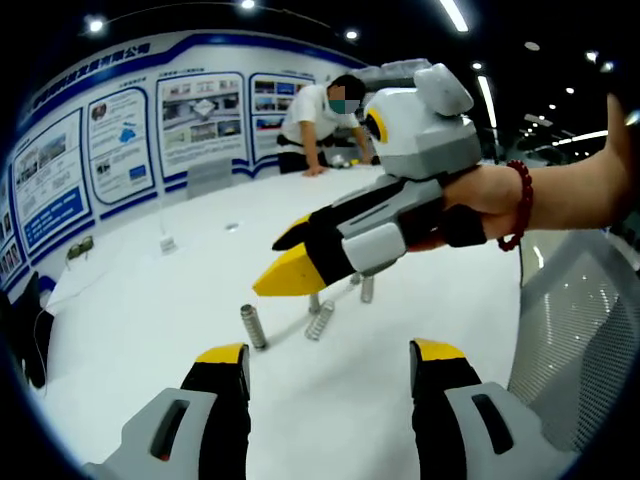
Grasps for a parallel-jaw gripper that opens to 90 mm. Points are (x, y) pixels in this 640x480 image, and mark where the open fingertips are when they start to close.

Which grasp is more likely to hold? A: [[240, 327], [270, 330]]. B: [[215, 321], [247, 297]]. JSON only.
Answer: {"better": "A", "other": "misses"}

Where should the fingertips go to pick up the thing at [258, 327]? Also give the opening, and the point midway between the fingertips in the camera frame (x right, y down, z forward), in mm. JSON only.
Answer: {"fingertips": [[242, 324], [268, 334]], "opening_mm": 33, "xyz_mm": [-69, 83, 188]}

